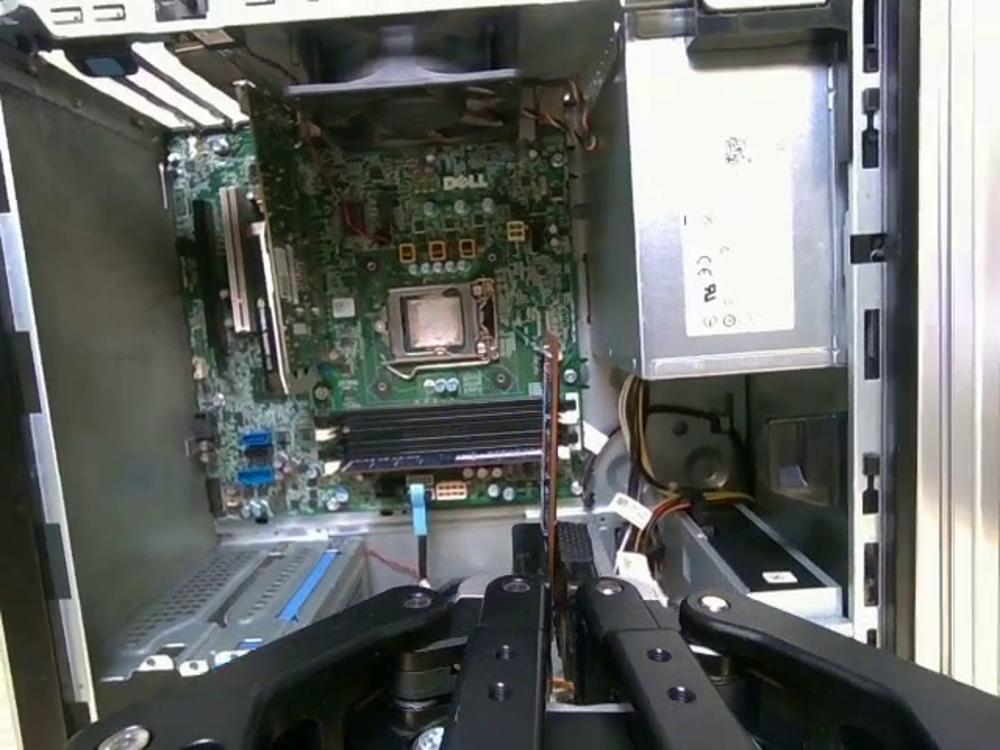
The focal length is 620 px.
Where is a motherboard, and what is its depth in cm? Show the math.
Location: (377, 296)
Opposite edges: (186, 312), (576, 286)
Span in pixels = sqrt((576 - 186)^2 + (312 - 286)^2) = 391 px
Actual span ≈ 24.5 cm
Distance from the camera = focal length * actual span / span in pixels = 620 * 24.5 / 391 = 38.8 cm
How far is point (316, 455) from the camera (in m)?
0.397
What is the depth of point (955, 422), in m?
0.229
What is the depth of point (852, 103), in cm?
22.3
